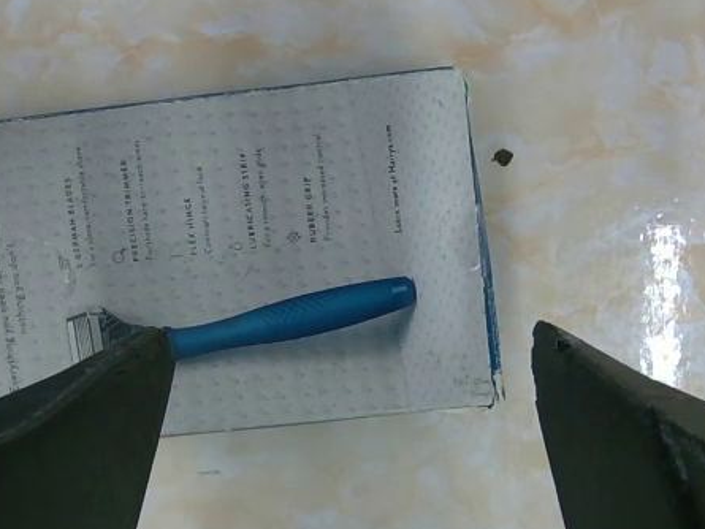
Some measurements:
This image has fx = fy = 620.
Say which is more distant from the camera: the spot at pixel x=13, y=29 or the spot at pixel x=24, y=399.
The spot at pixel x=13, y=29, by depth.
From where this photo was taken, how far away is the spot at pixel x=409, y=81 (cm)?
Somewhere near 19.9 cm.
What depth would a depth sensor at the camera report for the spot at pixel x=122, y=246 (cm)?
The camera is 20.4 cm from the spot at pixel x=122, y=246.
What's the as-the-crow-flies distance from the spot at pixel x=441, y=298 to the spot at pixel x=122, y=246 (cm)?
Roughly 10.7 cm in a straight line.
How far is the spot at pixel x=441, y=298 from me, looking through this camera (cm)?
20.4 cm, roughly.
